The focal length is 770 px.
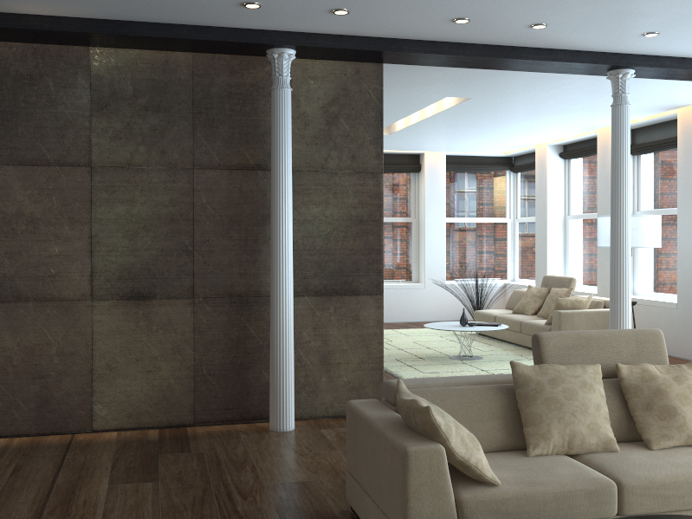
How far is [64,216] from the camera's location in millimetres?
5721

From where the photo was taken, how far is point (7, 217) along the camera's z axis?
18.4 feet

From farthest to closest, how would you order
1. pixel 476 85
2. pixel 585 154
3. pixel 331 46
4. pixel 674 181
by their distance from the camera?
1. pixel 585 154
2. pixel 674 181
3. pixel 476 85
4. pixel 331 46

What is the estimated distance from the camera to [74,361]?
576 cm

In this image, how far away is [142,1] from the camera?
16.2 feet

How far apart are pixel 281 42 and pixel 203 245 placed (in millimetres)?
1656

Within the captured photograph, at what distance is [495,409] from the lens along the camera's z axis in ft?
12.8

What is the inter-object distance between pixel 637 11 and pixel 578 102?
3.50m

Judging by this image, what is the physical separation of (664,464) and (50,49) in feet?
16.1

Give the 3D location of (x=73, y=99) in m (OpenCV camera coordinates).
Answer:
(-2.04, -1.20, 5.72)

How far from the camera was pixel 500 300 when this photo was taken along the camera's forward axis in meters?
14.0

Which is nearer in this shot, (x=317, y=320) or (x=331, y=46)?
(x=331, y=46)

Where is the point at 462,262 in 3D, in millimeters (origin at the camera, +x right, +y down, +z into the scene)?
(2135, 47, 14129)

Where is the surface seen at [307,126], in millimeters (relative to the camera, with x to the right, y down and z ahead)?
(-313, -1064, 6151)

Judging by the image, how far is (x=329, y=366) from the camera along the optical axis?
6.24 m

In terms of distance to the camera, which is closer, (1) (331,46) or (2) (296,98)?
(1) (331,46)

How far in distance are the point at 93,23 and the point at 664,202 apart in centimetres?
777

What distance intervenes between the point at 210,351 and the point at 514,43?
3.40m

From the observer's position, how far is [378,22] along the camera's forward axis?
5.43 m

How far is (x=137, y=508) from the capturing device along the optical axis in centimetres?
418

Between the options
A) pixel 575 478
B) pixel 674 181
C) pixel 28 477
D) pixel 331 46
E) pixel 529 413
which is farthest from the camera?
pixel 674 181

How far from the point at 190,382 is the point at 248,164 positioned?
176 centimetres

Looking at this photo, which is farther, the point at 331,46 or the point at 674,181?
the point at 674,181
